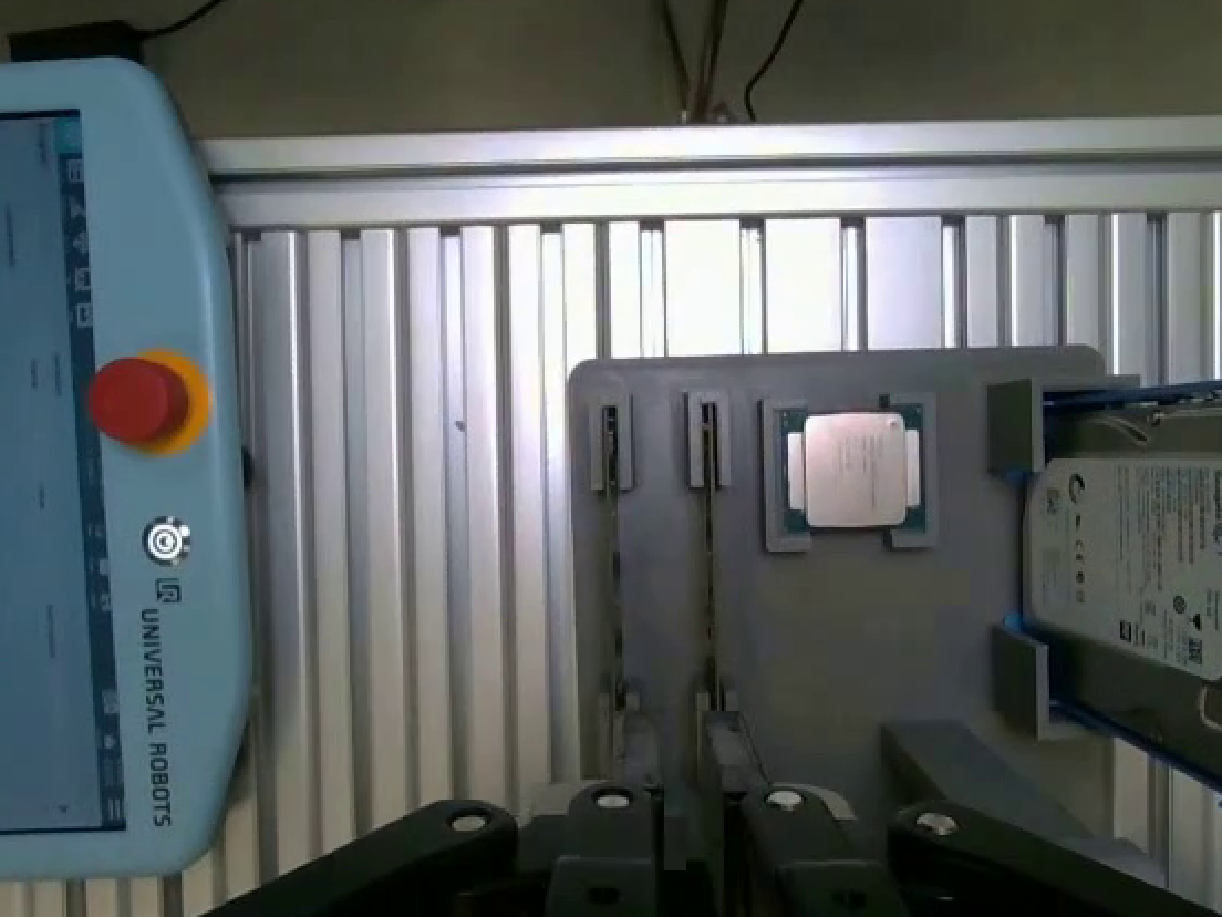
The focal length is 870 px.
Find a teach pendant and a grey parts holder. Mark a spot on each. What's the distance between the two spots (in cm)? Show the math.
Teach pendant: pixel (63, 488), depth ≈ 31.5 cm
Grey parts holder: pixel (837, 665), depth ≈ 33.7 cm
Gap in the image plane ≈ 29.6 cm
Depth gap = 33.7 − 31.5 = 2.2 cm
Straight-line distance = √(gap in the image plane² + depth gap²) = √(29.6² + 2.2²) = 29.7 cm
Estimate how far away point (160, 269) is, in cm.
30.8
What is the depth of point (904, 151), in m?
0.342
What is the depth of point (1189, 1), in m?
1.186
